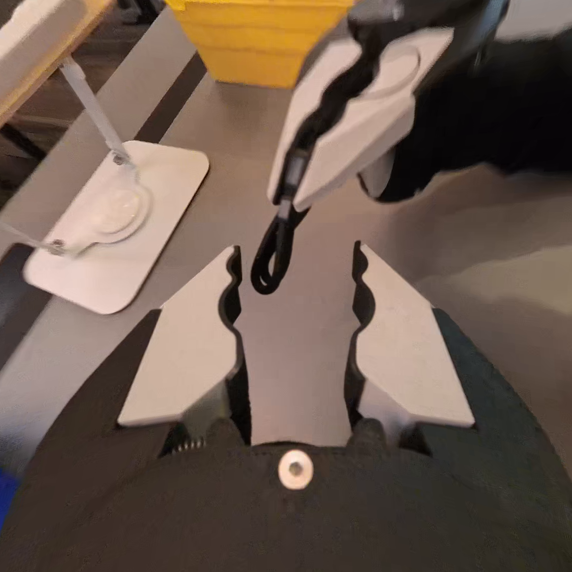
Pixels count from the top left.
Looking through the camera, the silver screw near (x=295, y=470) is about 2.1 in away.
Between the point at (x=231, y=15) and the point at (x=185, y=351), the one that lies farther from the camera is the point at (x=231, y=15).
The vector from the point at (x=254, y=417) to the silver screw near (x=295, y=470) has a length of 8.0 in.
Of the pair the point at (x=254, y=417) and the point at (x=126, y=371), the one farther out is the point at (x=254, y=417).
The point at (x=409, y=328) appears at a camera distance of 3.2 in.
From the look of it, the point at (x=37, y=321) is 12.9 in from the camera.
